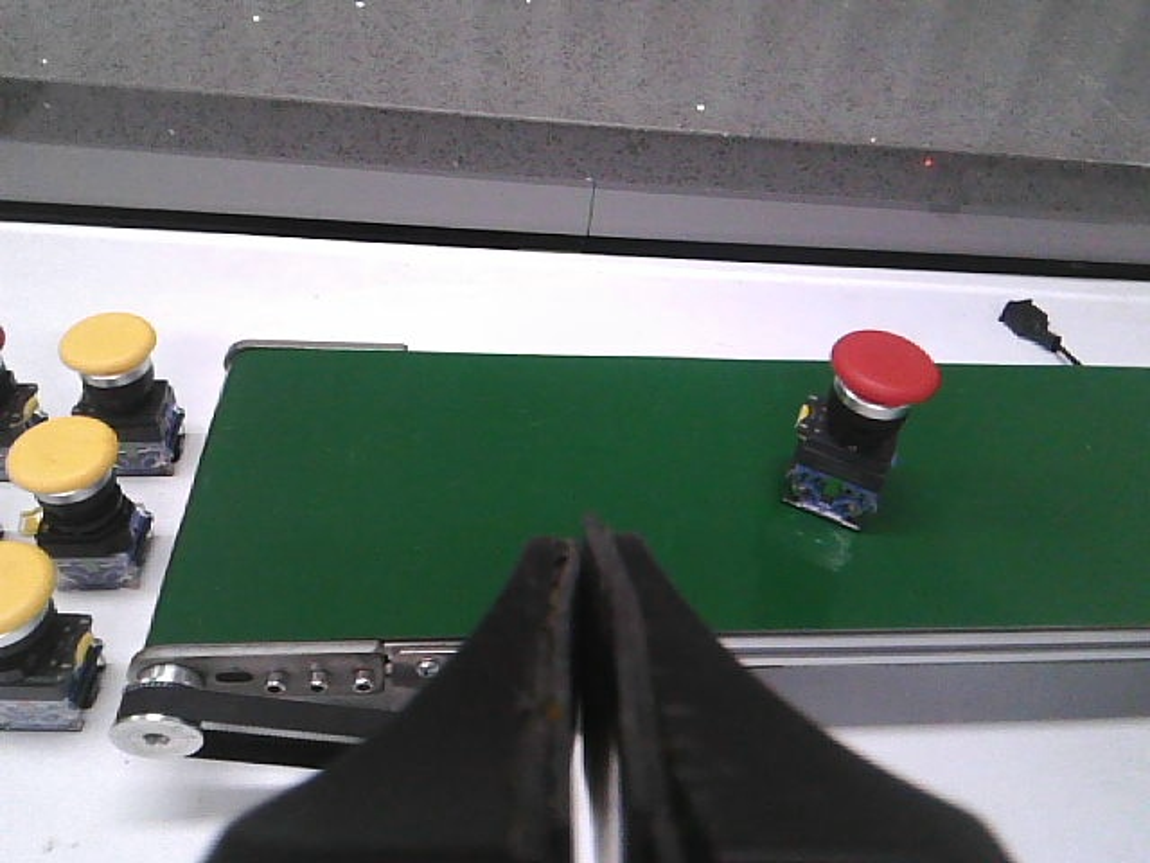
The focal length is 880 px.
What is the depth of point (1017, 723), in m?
0.38
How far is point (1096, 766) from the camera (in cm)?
36.5
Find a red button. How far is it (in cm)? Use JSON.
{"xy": [881, 367], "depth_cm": 32.4}
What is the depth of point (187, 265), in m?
0.54
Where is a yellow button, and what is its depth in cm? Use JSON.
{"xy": [114, 342], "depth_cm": 38.3}
